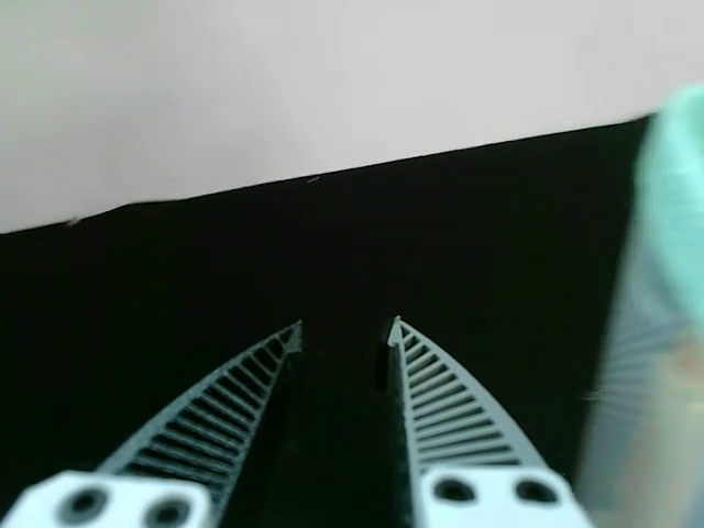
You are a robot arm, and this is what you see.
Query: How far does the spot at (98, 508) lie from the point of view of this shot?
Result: About 2.9 inches
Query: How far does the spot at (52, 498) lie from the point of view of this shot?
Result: About 2.9 inches
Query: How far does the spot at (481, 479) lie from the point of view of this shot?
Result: About 3.1 inches
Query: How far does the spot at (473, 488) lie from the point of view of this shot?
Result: About 3.1 inches
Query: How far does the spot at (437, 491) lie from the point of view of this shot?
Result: About 3.1 inches
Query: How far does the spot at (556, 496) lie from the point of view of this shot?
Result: About 3.1 inches
